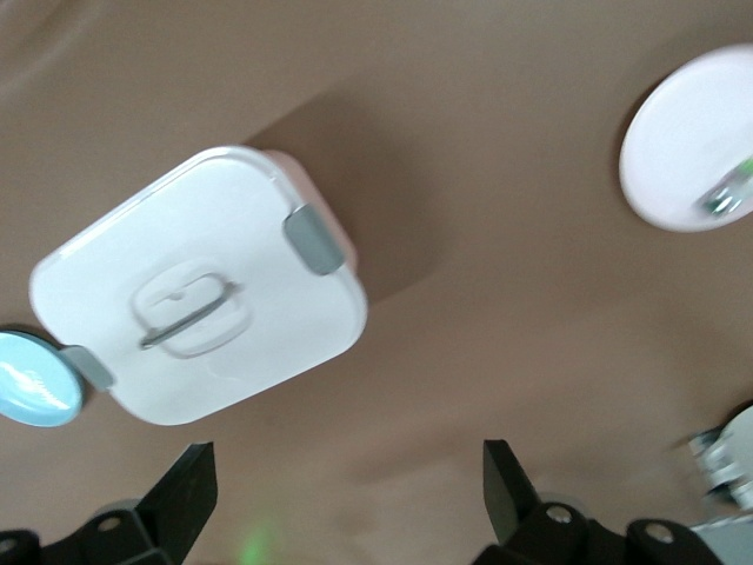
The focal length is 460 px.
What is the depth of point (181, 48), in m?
0.503
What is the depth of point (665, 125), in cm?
49.0
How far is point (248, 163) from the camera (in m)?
0.401
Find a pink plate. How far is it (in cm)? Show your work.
Position in the image: (688, 141)
Edge pixels: (686, 64), (686, 231)
Size in the image = 231 - 64 = 167 px
Physical size: about 18.1 cm
Depth = focal length * physical size / size in the image = 460 * 18.1 / 167 = 49.9 cm
